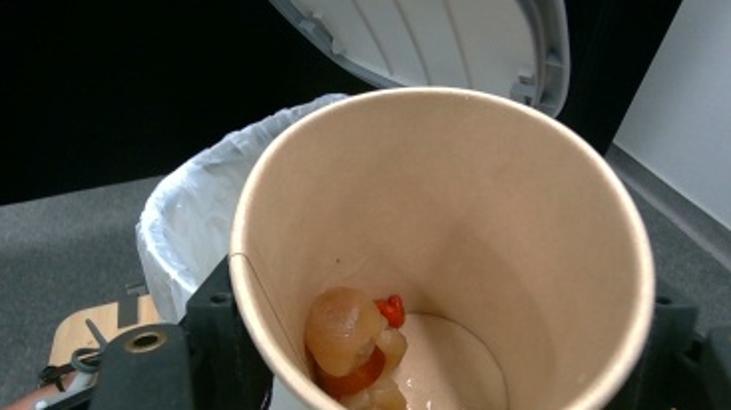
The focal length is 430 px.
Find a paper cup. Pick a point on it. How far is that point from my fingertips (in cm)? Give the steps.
Where the fingertips would meet: at (413, 259), depth ≈ 11.2 cm
Paper cup: at (441, 265), depth ≈ 15.4 cm
Ahead = object depth − fingertip depth = 15.4 − 11.2 = 4.2 cm
Right of the fingertips ≈ 1.3 cm
Down from the fingertips ≈ 0.5 cm
Distance = √(ahead² + right² + down²) = √(4.2² + 1.3² + 0.5²) = 4.4 cm
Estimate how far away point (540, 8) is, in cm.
16.1
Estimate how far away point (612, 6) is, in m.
1.174
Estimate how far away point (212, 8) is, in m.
1.027
